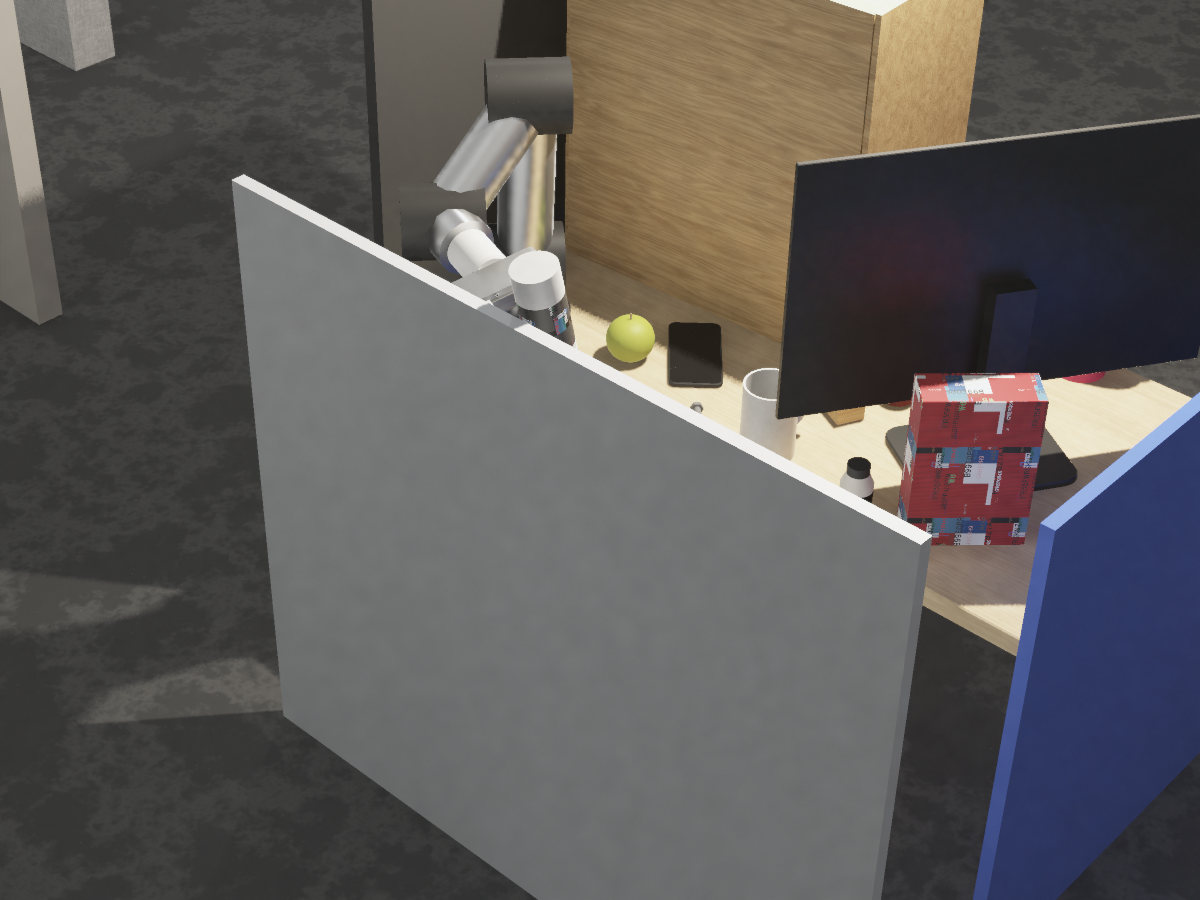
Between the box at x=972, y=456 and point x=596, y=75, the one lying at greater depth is point x=596, y=75.
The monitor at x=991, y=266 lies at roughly 2.63 metres from the camera.
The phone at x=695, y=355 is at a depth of 2.99 metres.
